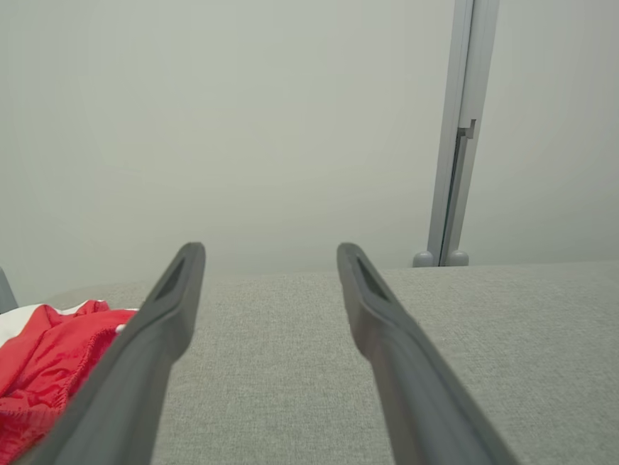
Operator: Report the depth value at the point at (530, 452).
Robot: 21.5 centimeters
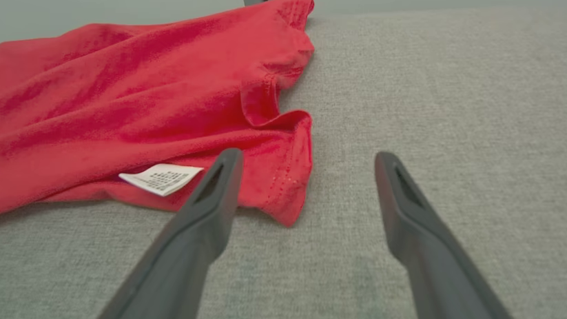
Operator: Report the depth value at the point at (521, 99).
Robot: 20.2 centimeters
